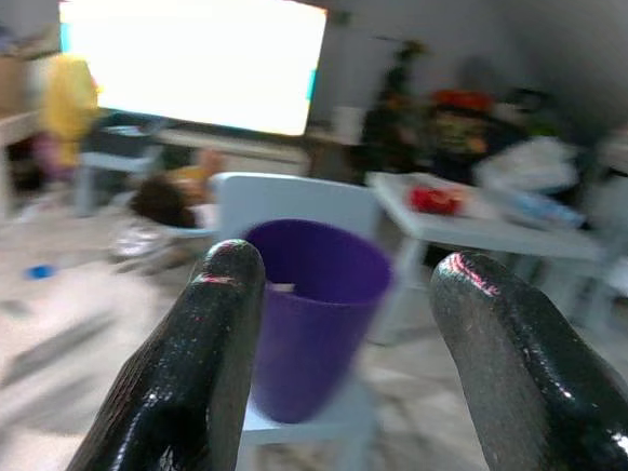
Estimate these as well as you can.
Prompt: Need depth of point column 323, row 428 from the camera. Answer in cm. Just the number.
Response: 83.9

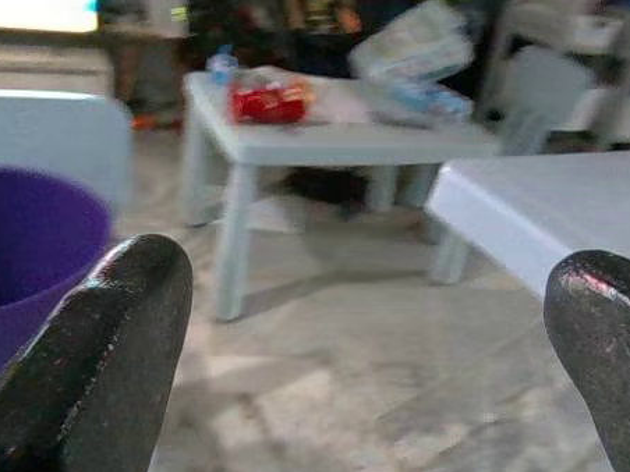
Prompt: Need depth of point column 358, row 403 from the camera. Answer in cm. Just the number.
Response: 118.0

